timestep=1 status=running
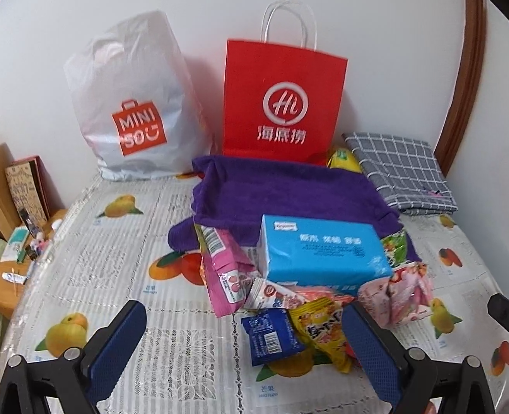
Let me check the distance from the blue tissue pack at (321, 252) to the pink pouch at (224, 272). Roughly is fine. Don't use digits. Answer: one hundred six millimetres
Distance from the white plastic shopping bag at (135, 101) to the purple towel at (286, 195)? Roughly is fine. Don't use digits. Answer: three hundred seventeen millimetres
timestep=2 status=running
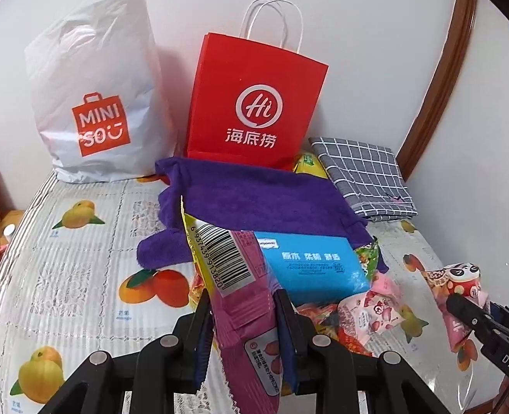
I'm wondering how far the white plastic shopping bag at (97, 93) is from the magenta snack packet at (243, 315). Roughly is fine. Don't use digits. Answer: three hundred fifty-eight millimetres
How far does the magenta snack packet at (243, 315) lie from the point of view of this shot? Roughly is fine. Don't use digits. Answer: ninety-one millimetres
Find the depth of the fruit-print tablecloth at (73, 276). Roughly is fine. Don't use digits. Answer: two hundred thirteen millimetres
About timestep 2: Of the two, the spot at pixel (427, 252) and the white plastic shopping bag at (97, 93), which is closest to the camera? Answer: the white plastic shopping bag at (97, 93)
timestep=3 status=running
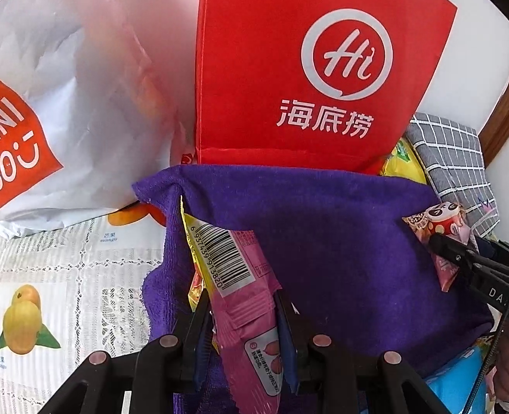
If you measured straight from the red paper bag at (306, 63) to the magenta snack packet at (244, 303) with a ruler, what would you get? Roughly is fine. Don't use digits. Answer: one hundred sixty-seven millimetres
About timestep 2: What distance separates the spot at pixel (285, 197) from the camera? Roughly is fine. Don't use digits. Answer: four hundred sixty-five millimetres
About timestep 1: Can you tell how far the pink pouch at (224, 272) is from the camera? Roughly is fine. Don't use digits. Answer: two hundred six millimetres
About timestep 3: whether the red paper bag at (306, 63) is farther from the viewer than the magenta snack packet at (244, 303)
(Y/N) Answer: Y
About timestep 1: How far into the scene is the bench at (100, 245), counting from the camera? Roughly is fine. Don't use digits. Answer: two hundred eighty-nine millimetres
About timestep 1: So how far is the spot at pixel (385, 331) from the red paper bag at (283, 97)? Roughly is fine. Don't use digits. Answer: four hundred seventeen millimetres
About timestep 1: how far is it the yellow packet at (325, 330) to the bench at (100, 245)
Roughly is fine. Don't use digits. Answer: three hundred twelve millimetres
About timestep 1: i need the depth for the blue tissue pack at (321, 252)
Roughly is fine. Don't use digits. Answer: two hundred forty-four millimetres
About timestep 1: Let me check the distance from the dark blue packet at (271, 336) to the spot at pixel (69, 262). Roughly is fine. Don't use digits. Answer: two hundred eighty-six millimetres
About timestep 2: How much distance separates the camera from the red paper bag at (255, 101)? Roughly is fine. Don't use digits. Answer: three hundred ninety-two millimetres
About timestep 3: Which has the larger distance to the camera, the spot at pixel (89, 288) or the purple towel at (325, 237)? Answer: the purple towel at (325, 237)
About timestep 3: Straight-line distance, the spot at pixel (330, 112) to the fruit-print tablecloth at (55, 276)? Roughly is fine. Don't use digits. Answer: two hundred eighty-two millimetres
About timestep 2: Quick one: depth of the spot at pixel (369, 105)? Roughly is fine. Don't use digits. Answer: five hundred seventy-three millimetres
